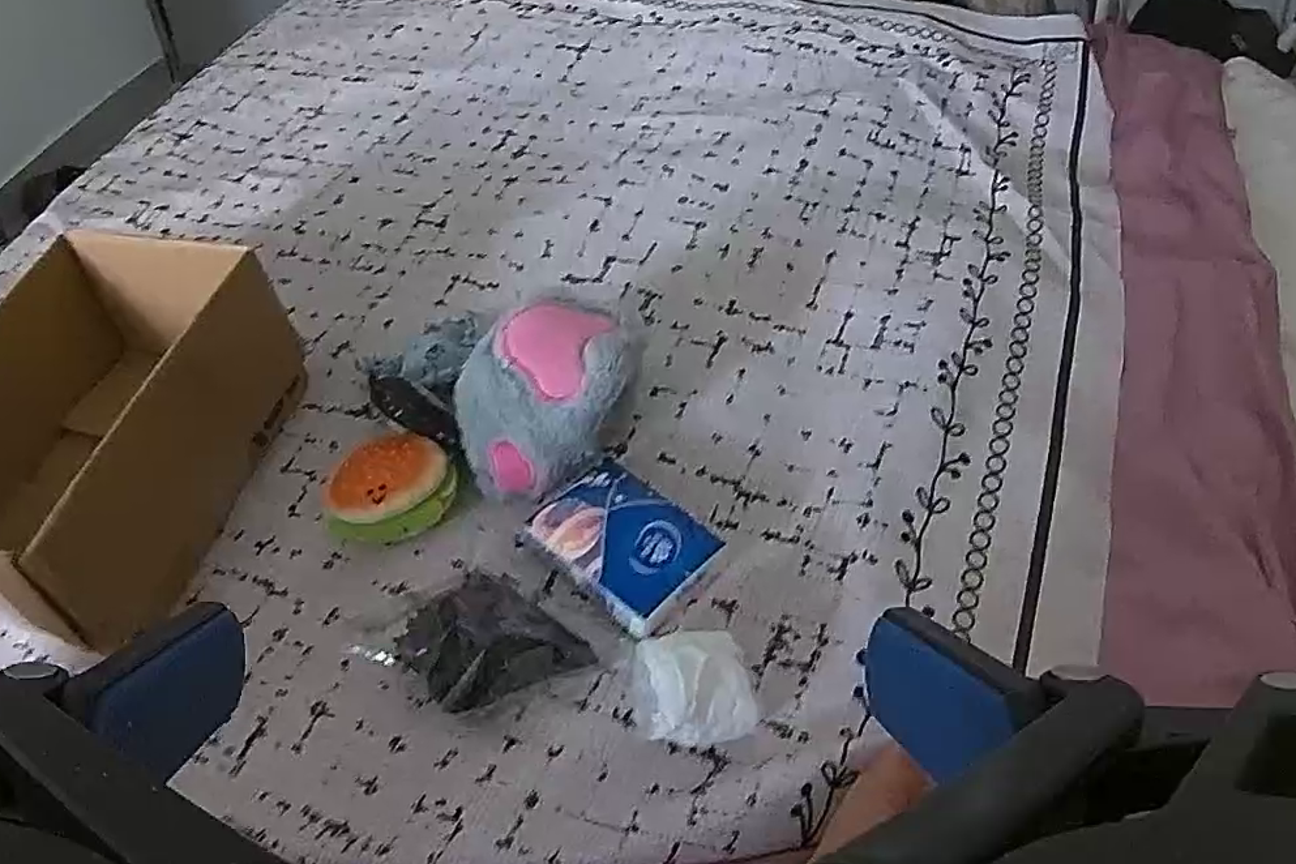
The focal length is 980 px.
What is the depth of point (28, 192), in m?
1.566
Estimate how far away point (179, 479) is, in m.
0.430
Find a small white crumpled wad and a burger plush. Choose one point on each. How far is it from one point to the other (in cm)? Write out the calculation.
Small white crumpled wad: pixel (697, 685), depth ≈ 34.3 cm
Burger plush: pixel (390, 490), depth ≈ 42.2 cm
Gap across the image ≈ 13.9 cm
Depth gap = 42.2 - 34.3 = 7.9 cm
Straight-line distance = √(gap across the image² + depth gap²) = √(13.9² + 7.9²) = 16.0 cm
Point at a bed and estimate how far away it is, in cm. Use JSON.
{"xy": [655, 144], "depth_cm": 64.8}
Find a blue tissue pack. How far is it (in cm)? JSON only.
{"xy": [629, 548], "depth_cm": 39.5}
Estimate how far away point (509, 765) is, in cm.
35.2
